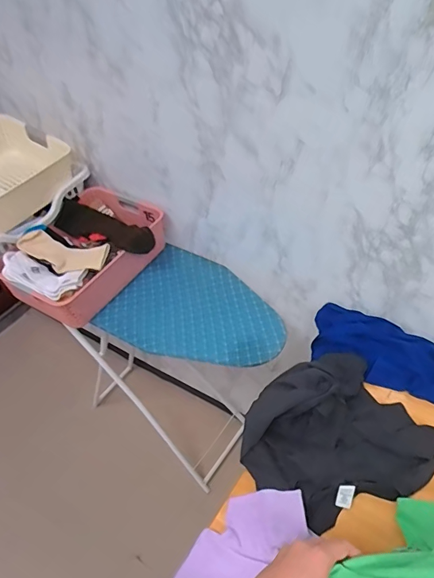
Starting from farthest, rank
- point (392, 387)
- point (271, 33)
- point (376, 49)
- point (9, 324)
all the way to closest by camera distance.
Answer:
1. point (9, 324)
2. point (392, 387)
3. point (271, 33)
4. point (376, 49)

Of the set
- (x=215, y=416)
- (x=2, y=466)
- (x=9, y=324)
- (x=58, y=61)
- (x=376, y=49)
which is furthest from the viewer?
(x=9, y=324)

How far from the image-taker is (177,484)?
167.3cm

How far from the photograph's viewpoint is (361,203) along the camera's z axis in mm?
784

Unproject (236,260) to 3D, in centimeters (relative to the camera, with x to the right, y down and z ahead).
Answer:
(4.8, -6.0, 107.5)

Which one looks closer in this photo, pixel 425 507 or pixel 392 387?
pixel 425 507

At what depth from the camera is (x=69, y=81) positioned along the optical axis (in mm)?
1068

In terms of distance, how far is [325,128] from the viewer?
0.749m

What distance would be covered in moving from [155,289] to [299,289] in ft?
1.085

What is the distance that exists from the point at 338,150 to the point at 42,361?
1.633 meters

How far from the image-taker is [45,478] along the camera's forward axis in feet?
5.942

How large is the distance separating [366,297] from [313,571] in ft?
1.971

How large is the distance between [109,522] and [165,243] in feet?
4.135

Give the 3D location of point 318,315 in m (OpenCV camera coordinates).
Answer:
(0.223, 0.063, 0.957)

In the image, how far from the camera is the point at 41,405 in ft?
6.348

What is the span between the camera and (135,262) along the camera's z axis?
1018 millimetres

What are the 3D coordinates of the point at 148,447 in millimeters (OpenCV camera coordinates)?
(-277, 651, 1712)

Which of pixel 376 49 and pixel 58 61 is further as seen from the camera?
pixel 58 61

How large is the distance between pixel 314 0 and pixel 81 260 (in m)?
0.626

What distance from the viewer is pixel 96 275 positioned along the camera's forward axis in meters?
0.949

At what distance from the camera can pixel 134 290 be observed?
3.403 ft

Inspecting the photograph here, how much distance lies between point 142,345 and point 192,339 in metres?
0.106

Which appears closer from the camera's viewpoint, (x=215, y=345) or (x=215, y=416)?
(x=215, y=345)
